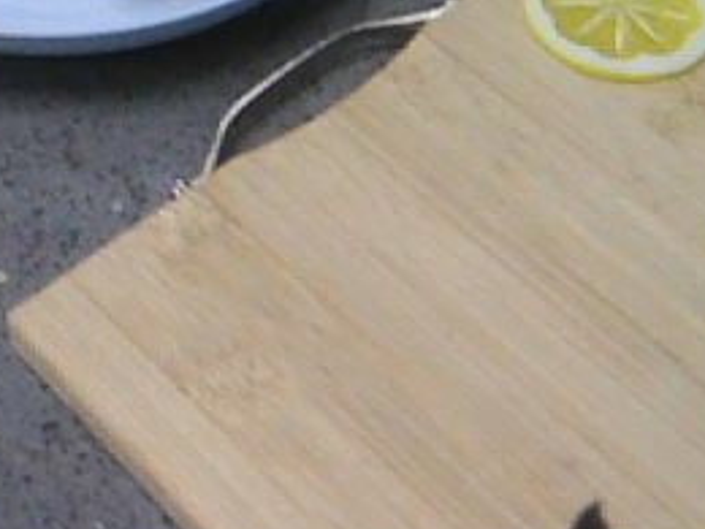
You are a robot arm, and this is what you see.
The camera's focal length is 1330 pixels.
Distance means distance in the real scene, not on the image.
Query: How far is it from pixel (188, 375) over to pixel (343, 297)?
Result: Close to 0.047 m.
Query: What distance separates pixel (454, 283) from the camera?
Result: About 0.356 m from the camera.
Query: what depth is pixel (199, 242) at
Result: Approximately 0.355 m.
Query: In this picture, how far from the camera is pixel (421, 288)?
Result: Estimated at 0.354 m.
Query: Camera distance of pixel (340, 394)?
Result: About 0.334 m.
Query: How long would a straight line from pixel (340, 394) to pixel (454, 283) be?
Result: Looks like 0.046 m.
